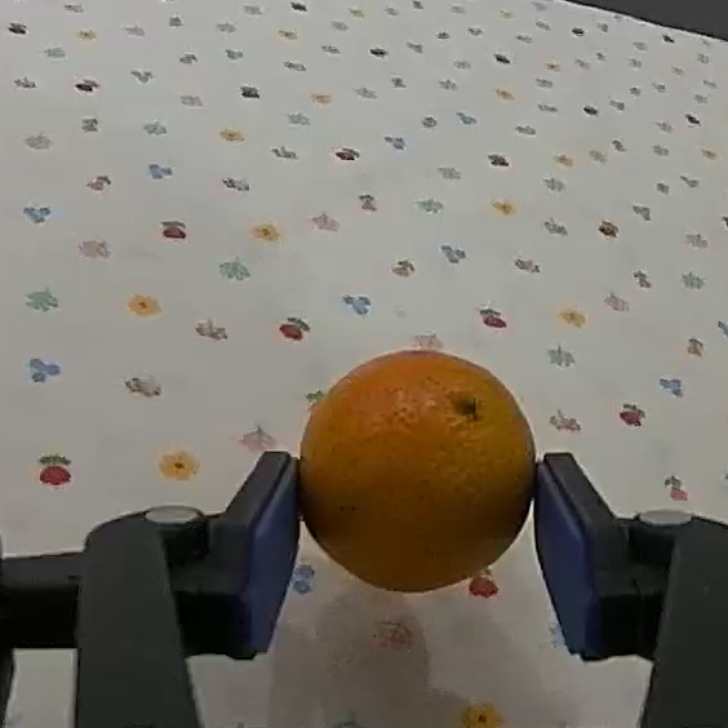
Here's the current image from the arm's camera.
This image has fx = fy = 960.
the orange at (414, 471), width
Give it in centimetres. about 3.6 centimetres
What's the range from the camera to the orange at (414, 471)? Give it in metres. about 0.140 metres
